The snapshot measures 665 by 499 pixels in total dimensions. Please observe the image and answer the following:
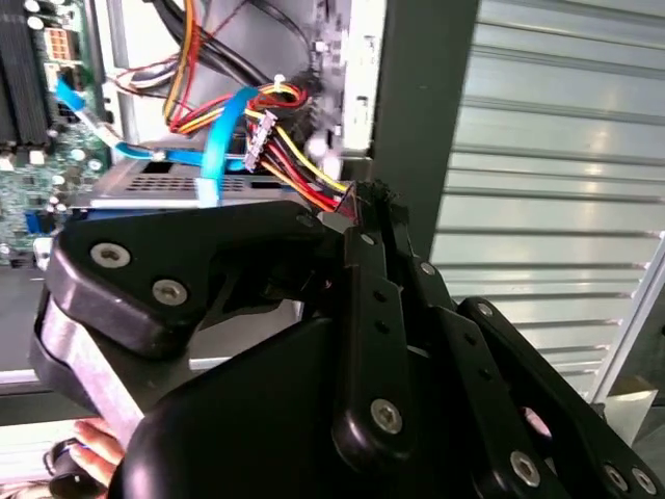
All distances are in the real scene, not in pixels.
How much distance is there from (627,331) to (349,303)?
588 mm

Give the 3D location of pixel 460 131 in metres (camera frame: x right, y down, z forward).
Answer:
(0.117, -0.104, 0.369)

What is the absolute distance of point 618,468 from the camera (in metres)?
0.08

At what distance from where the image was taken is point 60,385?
7.8 cm

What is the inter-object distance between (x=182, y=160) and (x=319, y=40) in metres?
0.13

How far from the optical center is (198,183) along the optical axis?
0.17m

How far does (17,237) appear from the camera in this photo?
1.024ft

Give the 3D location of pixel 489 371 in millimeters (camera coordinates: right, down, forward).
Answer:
(34, 27, 88)

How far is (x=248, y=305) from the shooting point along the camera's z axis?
0.11 metres

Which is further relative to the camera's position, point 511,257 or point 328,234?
point 511,257

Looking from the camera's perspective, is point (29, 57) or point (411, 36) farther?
point (29, 57)

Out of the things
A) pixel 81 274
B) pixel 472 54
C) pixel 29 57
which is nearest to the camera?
pixel 81 274

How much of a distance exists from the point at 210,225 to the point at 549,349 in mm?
532

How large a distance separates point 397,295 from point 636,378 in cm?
90.9

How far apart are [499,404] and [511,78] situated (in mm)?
355

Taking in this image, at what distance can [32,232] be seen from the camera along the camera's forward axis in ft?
1.02

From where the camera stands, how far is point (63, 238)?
7.1 cm

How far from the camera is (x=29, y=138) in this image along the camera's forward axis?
28.0cm

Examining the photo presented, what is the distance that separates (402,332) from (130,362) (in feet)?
0.17

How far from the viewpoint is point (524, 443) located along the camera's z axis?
0.07 metres

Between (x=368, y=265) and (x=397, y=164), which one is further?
(x=397, y=164)

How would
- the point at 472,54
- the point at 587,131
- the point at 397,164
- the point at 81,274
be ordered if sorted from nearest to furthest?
1. the point at 81,274
2. the point at 397,164
3. the point at 472,54
4. the point at 587,131

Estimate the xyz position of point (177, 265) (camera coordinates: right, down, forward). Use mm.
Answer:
(-29, 3, 78)
